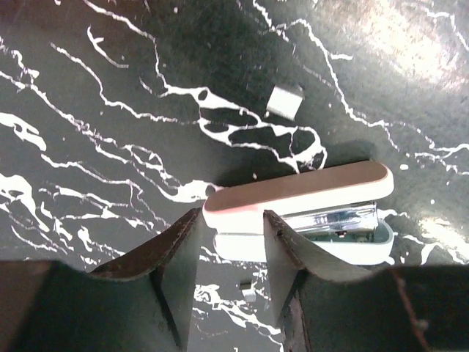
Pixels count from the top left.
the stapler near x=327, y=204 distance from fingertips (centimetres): 5.0
